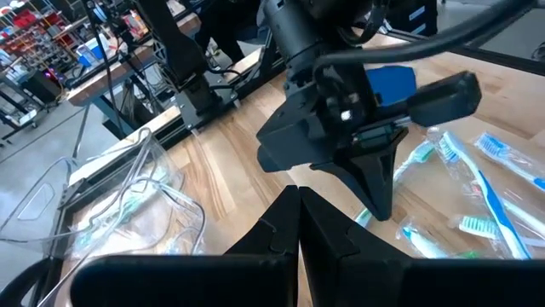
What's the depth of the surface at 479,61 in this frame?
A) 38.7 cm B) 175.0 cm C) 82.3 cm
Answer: A
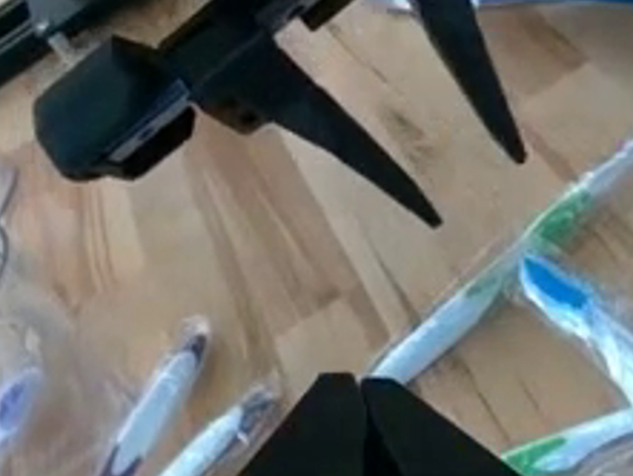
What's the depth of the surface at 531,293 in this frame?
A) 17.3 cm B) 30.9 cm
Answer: B
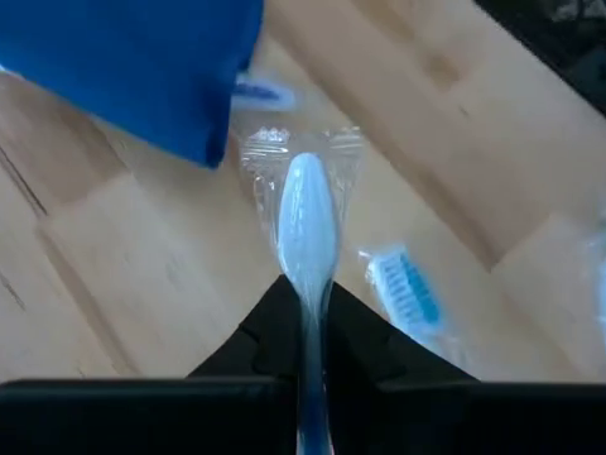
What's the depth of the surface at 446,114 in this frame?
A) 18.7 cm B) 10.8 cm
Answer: A
